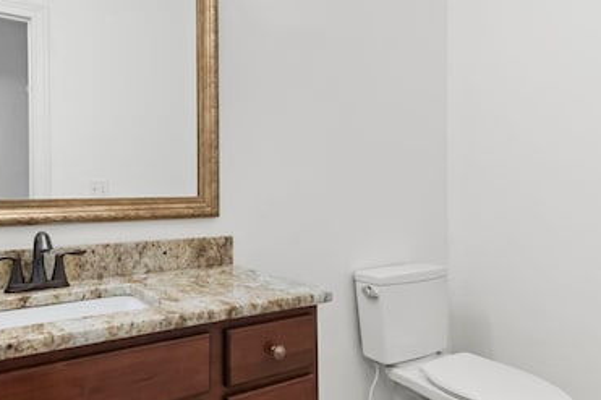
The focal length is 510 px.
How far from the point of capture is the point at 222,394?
1.13 m

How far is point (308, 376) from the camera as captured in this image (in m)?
1.29

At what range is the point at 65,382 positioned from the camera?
905 mm

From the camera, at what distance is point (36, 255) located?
1274 millimetres

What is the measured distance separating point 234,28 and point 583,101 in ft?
4.50

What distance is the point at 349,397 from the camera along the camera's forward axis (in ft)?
6.91

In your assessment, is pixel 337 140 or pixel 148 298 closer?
pixel 148 298

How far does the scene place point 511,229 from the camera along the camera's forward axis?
229cm

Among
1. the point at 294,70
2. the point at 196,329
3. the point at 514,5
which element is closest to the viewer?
the point at 196,329

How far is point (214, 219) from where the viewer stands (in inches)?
66.8

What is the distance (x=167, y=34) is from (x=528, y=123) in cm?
153

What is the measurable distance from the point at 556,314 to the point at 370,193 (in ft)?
2.91

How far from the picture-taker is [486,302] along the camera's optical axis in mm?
2395

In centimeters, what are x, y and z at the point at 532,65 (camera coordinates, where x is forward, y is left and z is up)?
(220, -96, 56)

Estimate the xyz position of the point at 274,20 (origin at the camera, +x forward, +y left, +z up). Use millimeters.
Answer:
(1840, 99, 659)

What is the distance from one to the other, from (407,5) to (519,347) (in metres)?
1.57

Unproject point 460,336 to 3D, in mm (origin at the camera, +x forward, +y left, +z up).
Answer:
(2507, -756, -647)

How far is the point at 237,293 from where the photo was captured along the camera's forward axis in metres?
1.26

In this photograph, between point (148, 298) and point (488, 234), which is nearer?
point (148, 298)

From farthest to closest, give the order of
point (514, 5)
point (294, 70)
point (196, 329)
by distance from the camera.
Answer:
point (514, 5)
point (294, 70)
point (196, 329)

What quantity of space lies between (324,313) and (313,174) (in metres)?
0.55

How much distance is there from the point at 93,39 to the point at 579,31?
180 centimetres

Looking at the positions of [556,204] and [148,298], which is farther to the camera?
[556,204]
